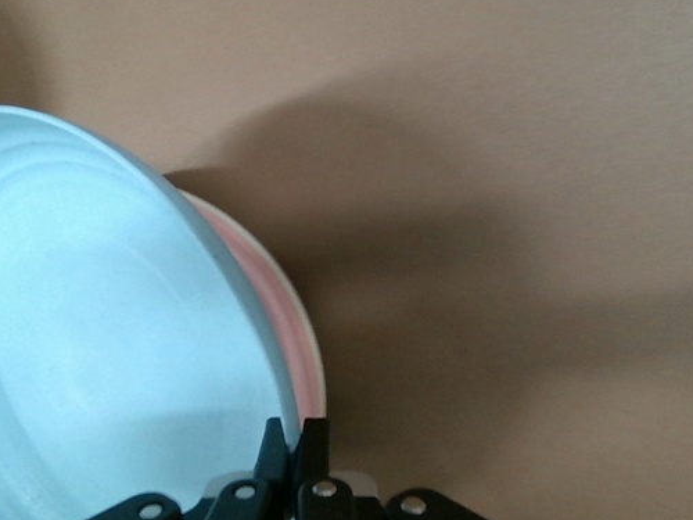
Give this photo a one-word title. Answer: Dishes
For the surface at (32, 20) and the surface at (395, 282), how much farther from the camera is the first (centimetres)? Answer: 4.5 cm more distance.
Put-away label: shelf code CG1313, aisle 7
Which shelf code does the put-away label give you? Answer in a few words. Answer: Shelf code CG1313
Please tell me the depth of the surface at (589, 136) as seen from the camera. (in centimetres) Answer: Looks like 20.9 cm.
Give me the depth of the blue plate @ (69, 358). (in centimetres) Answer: Approximately 21.1 cm.
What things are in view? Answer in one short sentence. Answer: A light blue dish, a pink dish behind it, and black gripper fingers are in view against a plain beige surface.
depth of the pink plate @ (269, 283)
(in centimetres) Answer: About 22.6 cm from the camera.
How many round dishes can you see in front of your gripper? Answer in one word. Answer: Two
